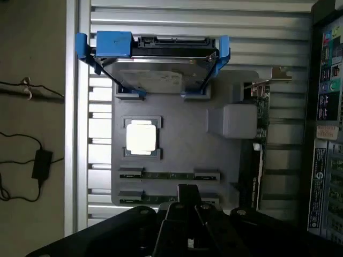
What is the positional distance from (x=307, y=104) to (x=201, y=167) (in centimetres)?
17.6

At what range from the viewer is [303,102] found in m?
0.317

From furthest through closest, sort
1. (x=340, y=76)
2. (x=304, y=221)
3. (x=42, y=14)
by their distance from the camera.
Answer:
(x=42, y=14)
(x=304, y=221)
(x=340, y=76)

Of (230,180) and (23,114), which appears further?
(23,114)

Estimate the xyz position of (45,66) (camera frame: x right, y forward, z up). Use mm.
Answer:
(-709, 1183, 368)

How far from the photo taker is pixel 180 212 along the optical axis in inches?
4.10

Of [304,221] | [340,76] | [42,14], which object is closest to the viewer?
[340,76]

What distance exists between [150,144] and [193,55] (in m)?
0.166

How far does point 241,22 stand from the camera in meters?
0.314

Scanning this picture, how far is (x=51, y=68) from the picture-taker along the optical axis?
1182mm

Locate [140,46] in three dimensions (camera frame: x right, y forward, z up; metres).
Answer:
(-0.024, 0.163, 0.065)

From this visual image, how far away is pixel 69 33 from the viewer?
0.318 m

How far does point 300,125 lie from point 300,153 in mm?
42

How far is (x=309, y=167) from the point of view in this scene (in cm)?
30.4

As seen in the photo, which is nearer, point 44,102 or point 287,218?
point 287,218

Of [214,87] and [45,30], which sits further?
[45,30]

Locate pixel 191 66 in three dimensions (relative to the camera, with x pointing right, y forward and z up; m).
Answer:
(0.018, 0.177, 0.054)

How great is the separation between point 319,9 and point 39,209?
4.885 ft

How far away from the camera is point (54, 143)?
1187 mm

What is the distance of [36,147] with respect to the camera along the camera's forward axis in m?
1.192

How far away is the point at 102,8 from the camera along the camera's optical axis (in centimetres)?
32.0

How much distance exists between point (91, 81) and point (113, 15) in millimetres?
106

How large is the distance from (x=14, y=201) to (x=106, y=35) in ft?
4.776
